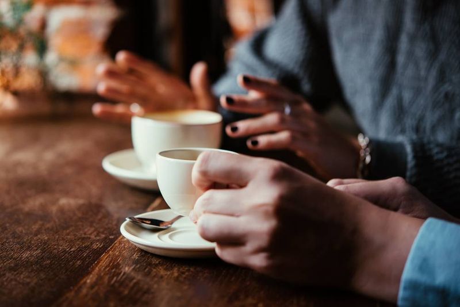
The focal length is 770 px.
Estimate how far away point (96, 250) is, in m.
0.662
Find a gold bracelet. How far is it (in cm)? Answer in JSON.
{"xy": [364, 156], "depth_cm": 89.9}
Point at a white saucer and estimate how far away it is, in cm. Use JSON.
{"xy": [169, 237], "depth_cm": 66.4}
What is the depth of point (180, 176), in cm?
65.0
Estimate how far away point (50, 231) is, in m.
0.704
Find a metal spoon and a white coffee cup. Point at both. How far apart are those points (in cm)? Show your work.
Metal spoon: at (152, 222), depth ≈ 68.2 cm
White coffee cup: at (173, 133), depth ≈ 82.1 cm
Difference in the image plane ≈ 8.4 cm
Depth difference = 82.1 - 68.2 = 13.9 cm
Distance = √(difference in the image plane² + depth difference²) = √(8.4² + 13.9²) = 16.2 cm
